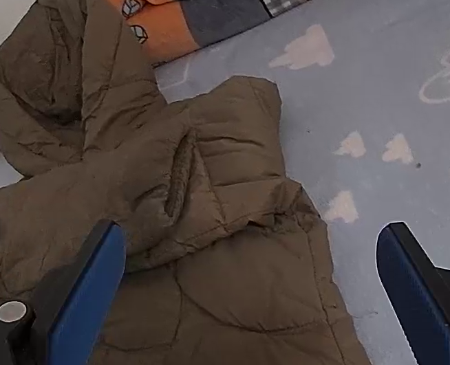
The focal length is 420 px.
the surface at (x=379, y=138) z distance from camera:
350 millimeters.
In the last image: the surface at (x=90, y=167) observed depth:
404 millimeters.
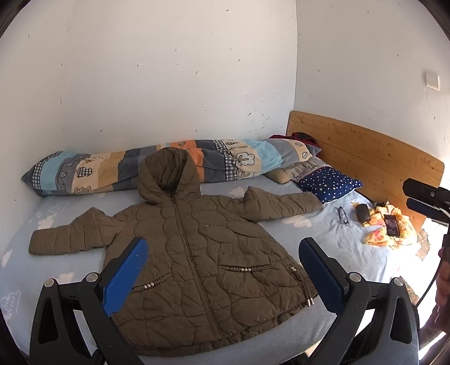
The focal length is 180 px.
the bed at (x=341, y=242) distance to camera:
528 millimeters.
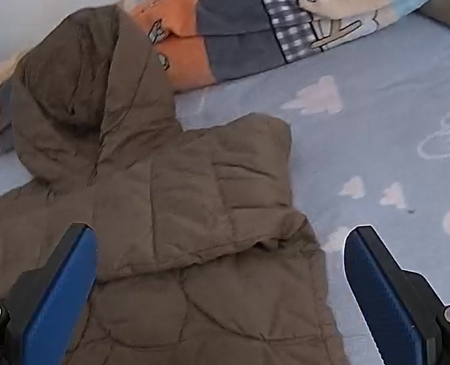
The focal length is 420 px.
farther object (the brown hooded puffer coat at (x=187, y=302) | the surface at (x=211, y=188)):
The surface at (x=211, y=188).
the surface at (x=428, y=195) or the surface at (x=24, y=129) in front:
The surface at (x=428, y=195).
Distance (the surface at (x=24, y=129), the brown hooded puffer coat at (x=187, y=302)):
418 millimeters.
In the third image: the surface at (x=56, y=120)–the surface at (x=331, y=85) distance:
413 millimeters.
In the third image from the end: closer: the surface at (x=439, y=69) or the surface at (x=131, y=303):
The surface at (x=131, y=303).
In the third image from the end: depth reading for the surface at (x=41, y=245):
360 millimeters.
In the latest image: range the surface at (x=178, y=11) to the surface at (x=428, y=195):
491 millimeters.
